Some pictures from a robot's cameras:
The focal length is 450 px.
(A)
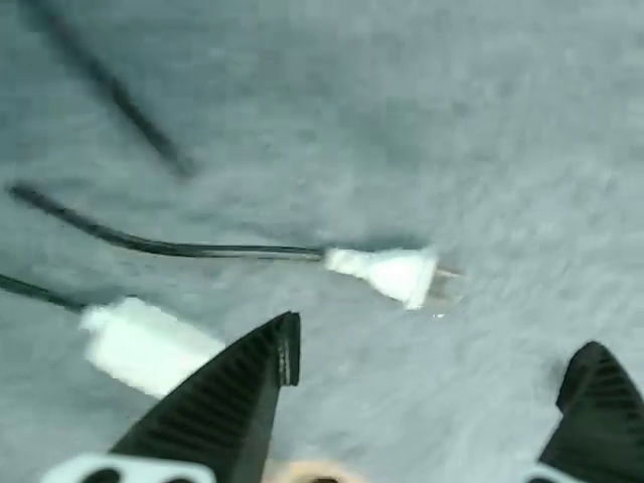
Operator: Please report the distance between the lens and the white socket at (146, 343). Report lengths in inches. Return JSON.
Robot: {"answer_in": 7.2}
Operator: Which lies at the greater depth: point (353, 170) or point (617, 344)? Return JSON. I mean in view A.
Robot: {"answer": "point (617, 344)"}
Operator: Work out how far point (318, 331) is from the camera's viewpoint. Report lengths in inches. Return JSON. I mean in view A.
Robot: {"answer_in": 7.6}
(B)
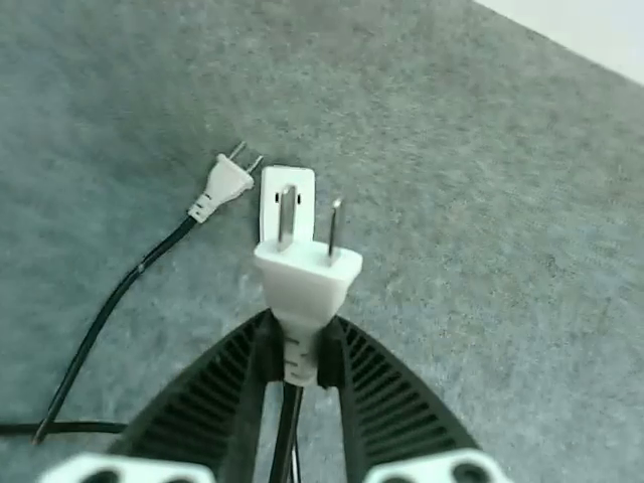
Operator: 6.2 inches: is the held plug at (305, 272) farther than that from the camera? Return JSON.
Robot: {"answer": false}
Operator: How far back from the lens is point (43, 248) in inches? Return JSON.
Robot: {"answer_in": 9.4}
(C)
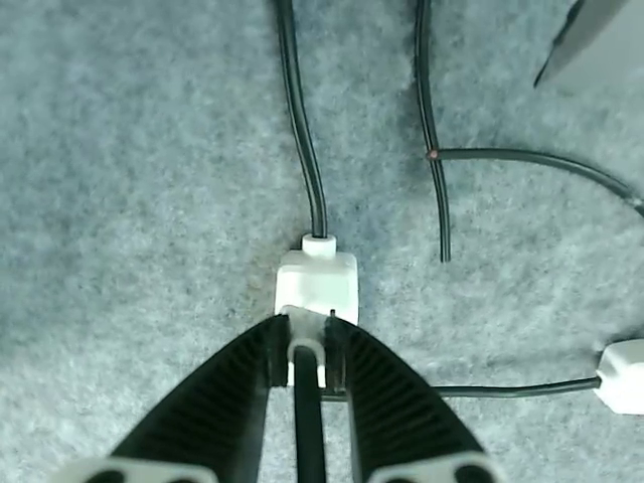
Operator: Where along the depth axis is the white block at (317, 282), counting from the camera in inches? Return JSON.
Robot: {"answer_in": 6.1}
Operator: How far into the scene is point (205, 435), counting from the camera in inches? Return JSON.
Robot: {"answer_in": 3.3}
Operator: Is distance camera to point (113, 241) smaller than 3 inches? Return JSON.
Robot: {"answer": false}
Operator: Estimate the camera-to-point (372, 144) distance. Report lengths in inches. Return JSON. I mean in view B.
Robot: {"answer_in": 11.3}
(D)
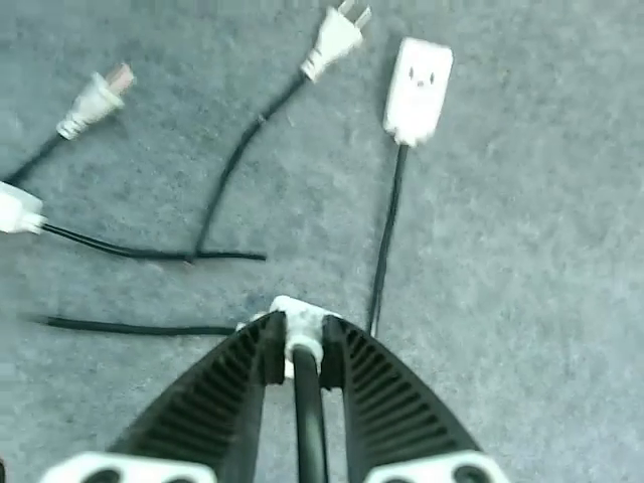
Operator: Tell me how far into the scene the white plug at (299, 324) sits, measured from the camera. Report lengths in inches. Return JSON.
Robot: {"answer_in": 5.2}
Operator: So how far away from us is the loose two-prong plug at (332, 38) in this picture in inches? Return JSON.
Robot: {"answer_in": 10.2}
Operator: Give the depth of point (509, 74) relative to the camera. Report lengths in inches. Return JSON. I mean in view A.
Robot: {"answer_in": 5.8}
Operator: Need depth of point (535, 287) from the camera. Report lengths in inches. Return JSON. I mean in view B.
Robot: {"answer_in": 10.9}
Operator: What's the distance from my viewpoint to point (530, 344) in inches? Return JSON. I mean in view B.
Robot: {"answer_in": 10.5}
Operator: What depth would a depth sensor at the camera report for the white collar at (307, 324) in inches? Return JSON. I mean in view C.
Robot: {"answer_in": 5.1}
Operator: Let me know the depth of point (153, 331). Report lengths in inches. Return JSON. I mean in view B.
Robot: {"answer_in": 9.3}
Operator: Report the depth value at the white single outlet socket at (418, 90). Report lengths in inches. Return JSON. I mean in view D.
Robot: {"answer_in": 9.9}
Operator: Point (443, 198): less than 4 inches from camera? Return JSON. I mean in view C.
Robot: {"answer": false}
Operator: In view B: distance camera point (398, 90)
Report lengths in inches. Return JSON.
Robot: {"answer_in": 11.9}
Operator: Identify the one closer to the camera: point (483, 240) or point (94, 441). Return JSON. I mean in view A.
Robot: {"answer": "point (483, 240)"}
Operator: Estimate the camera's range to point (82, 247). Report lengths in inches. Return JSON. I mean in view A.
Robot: {"answer_in": 7.0}
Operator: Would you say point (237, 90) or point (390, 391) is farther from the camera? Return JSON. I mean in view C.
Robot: {"answer": "point (237, 90)"}
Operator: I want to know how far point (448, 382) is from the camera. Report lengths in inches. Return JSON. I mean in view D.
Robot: {"answer_in": 10.3}
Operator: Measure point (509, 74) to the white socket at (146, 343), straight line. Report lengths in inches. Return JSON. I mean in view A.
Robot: {"answer_in": 6.5}
